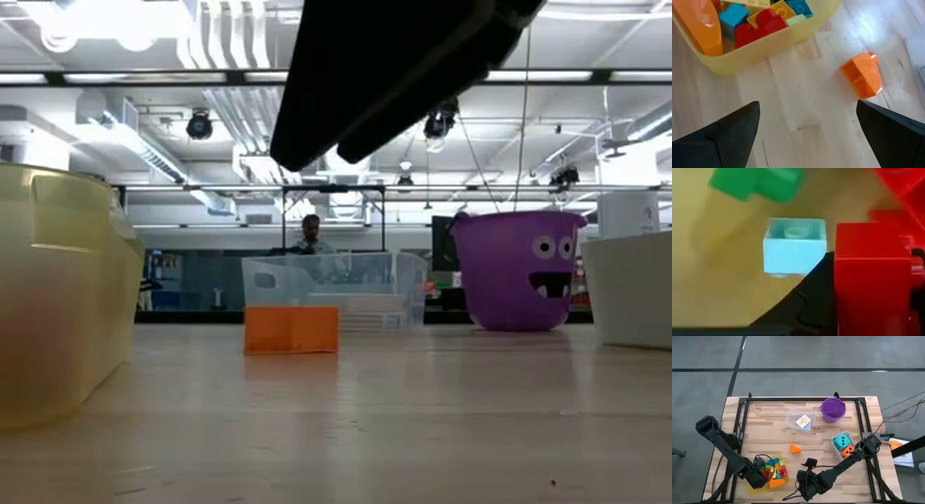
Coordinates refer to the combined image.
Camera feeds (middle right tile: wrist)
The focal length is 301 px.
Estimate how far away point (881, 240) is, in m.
0.09
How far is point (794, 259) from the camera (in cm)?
15.7
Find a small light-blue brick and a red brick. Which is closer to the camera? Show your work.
Small light-blue brick: pixel (794, 243), depth ≈ 15.5 cm
Red brick: pixel (871, 291), depth ≈ 7.9 cm
Depths: 7.9 < 15.5
Closer to the camera: red brick
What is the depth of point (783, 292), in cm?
19.8
